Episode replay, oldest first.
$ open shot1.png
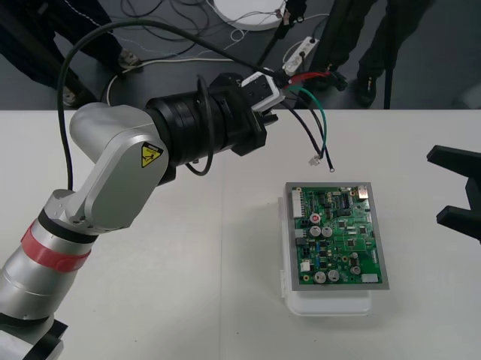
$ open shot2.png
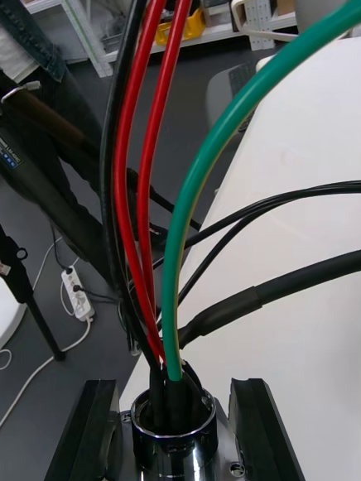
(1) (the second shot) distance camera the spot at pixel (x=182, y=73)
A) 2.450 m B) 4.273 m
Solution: A) 2.450 m
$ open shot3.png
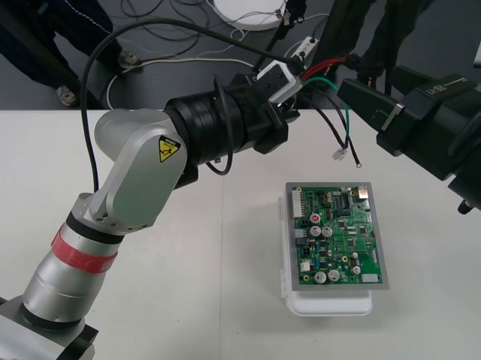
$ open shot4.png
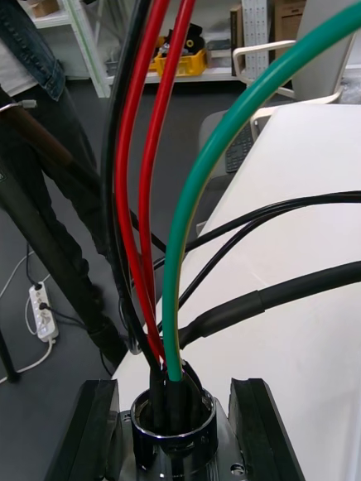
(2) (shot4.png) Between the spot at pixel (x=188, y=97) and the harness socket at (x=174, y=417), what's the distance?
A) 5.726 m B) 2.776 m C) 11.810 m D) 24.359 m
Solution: B) 2.776 m
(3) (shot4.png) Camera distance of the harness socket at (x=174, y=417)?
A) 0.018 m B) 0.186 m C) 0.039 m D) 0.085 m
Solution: D) 0.085 m
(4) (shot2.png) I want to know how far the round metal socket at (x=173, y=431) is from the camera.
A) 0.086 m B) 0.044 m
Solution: A) 0.086 m
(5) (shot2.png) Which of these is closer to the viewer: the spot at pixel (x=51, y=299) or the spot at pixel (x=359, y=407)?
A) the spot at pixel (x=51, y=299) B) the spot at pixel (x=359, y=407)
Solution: B) the spot at pixel (x=359, y=407)
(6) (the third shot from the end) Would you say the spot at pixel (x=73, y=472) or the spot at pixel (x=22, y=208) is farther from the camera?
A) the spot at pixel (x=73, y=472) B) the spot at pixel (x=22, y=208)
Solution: B) the spot at pixel (x=22, y=208)
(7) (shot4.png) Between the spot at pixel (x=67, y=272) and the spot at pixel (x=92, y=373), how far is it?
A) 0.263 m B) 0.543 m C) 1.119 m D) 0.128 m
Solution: B) 0.543 m
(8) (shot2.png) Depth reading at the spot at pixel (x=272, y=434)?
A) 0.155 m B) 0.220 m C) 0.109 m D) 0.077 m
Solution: D) 0.077 m
